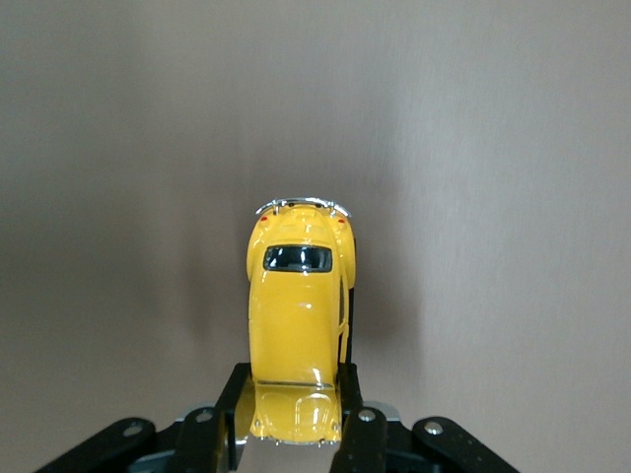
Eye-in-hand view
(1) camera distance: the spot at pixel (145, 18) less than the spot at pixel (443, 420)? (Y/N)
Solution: N
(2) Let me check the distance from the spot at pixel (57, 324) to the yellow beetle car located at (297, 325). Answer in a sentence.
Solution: In the real scene, the spot at pixel (57, 324) and the yellow beetle car located at (297, 325) are separated by 15.0 cm, point to point.
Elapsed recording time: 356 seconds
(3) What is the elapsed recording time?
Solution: The elapsed recording time is 356 seconds.
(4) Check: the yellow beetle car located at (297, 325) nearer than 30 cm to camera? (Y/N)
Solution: Y
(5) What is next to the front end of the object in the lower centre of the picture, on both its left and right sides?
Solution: Black gripper fingers
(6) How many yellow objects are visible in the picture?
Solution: One
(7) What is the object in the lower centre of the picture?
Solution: A toy car
